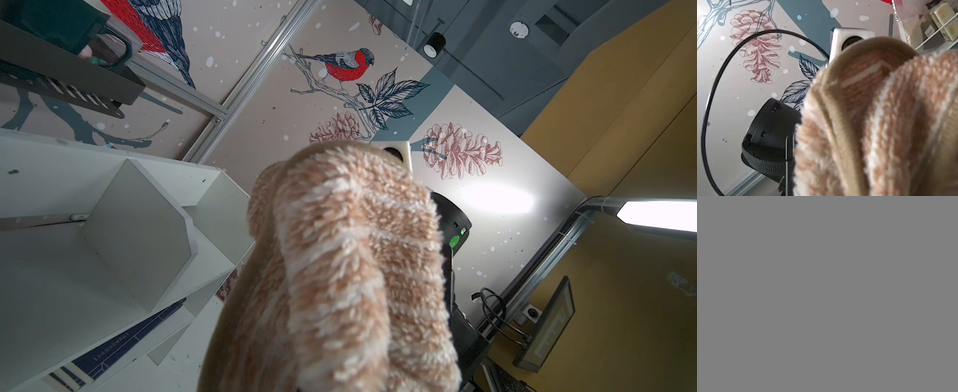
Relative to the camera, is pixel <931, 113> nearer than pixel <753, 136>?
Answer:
Yes.
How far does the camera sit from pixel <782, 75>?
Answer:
667mm.
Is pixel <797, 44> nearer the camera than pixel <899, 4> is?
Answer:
No.
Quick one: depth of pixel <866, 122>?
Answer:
77mm.
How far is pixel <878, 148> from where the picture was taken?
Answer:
70mm.
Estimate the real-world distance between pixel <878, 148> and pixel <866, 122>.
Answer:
9mm.
